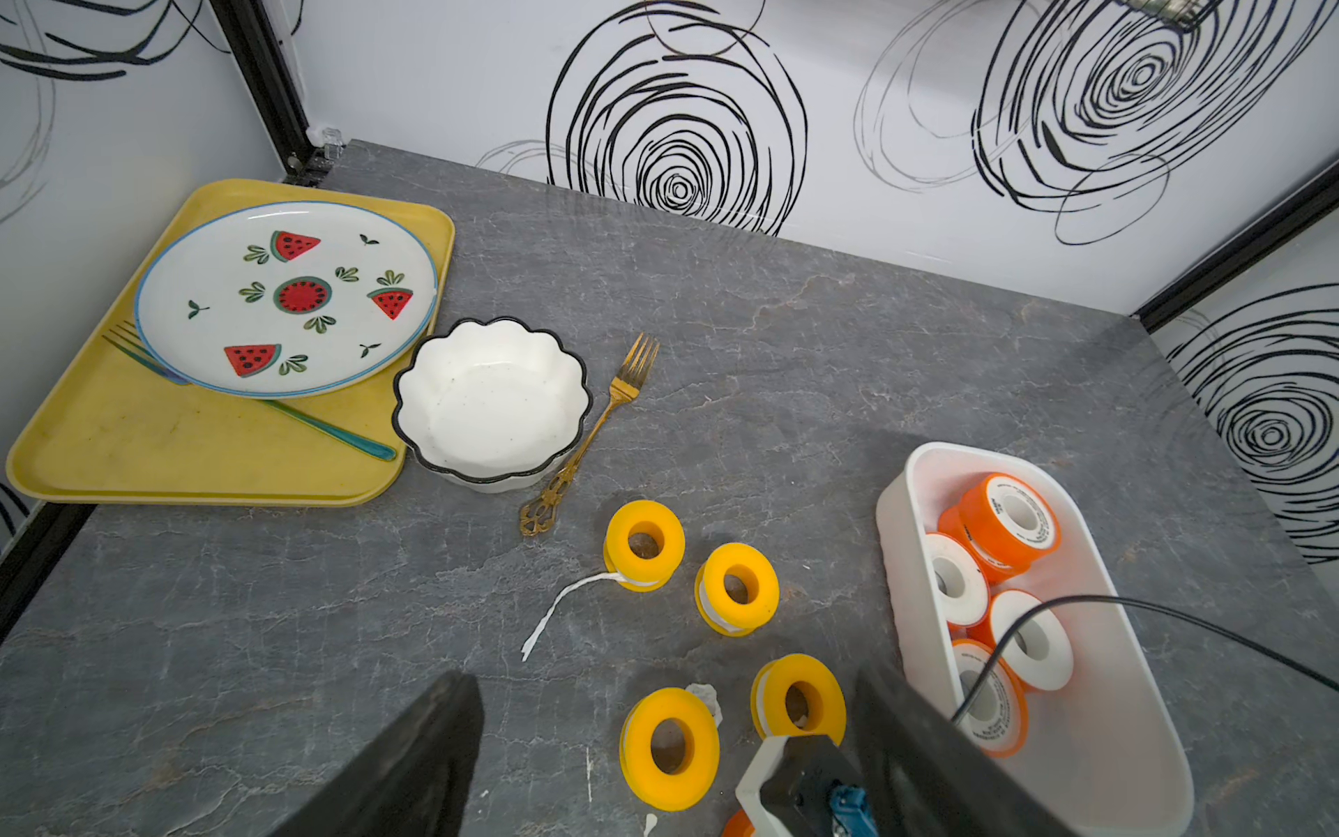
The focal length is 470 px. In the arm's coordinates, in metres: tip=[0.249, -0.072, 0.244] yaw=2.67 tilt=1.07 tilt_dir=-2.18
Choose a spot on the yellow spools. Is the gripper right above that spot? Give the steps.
Yellow spools: at (737, 598)
Where the gripper would land: (575, 731)
Gap right in the picture ~ 0.115 m
Gap up in the picture ~ 0.082 m
Picture right, in the arm's axes = (cos(yaw), sin(yaw)) = (cos(2.67), sin(2.67)) = (-0.891, 0.454)
Picture up, in the arm's axes = (-sin(yaw), cos(yaw)) = (-0.454, -0.891)
Move = gap right * picture right + gap up * picture up = 0.115 * (-0.891, 0.454) + 0.082 * (-0.454, -0.891) = (-0.140, -0.021) m
New position = tip + move = (0.249, -0.072) + (-0.140, -0.021) = (0.109, -0.093) m
Distance to move = sqrt((-0.140)**2 + (-0.021)**2) = 0.142 m
Lined up (within 0.02 m)? 0.142 >= 0.02, so no
